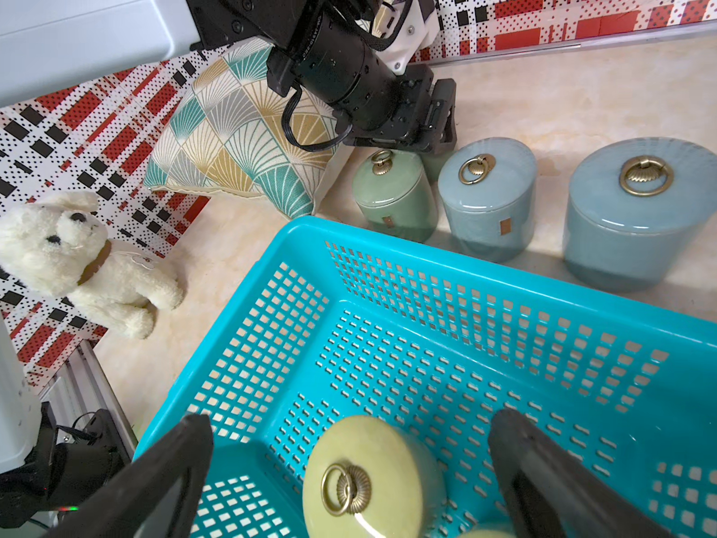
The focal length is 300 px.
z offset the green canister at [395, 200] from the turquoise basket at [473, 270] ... 9.4cm
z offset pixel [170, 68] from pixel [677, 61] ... 23.8cm
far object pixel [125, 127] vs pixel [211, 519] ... pixel [125, 127]
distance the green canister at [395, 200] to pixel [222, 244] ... 37.4cm
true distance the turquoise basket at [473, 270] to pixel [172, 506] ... 19.0cm
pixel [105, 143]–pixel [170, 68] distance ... 19.0cm
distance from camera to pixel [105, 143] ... 53.9cm
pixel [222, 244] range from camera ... 54.3cm
